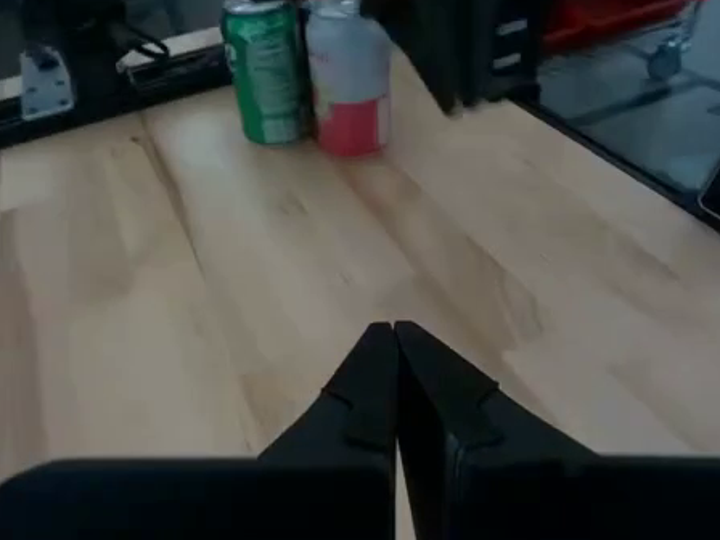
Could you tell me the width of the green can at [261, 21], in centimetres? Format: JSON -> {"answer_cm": 6.0}
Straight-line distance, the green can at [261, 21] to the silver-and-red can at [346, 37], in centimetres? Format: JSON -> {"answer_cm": 7.3}
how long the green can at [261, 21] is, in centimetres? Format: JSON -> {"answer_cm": 11.9}
